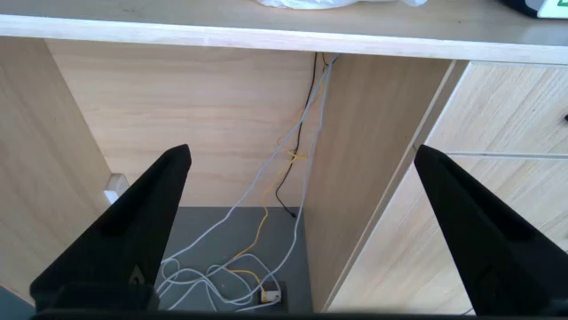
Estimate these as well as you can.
How far from the surface at <155, 82> is the surface at <139, 70>? -> about 0.055 metres
Taking depth into account, what's the distance between the surface at <195, 290> and the surface at <404, 294>? -> about 0.791 metres
Can you tell how far the surface at <139, 70> is from the camera? -> about 0.916 metres
Checking: how far is the surface at <248, 297> from my camera right now? -> about 1.187 metres
Could you estimate how far the surface at <404, 294> is from the camera? -> about 0.861 metres
Say the depth of the surface at <195, 290>. -> about 1.199 metres
what is distance of the surface at <155, 82> to the camera -> about 0.946 metres
Distance from the surface at <281, 255> to the surface at <248, 297>? -> about 0.217 metres
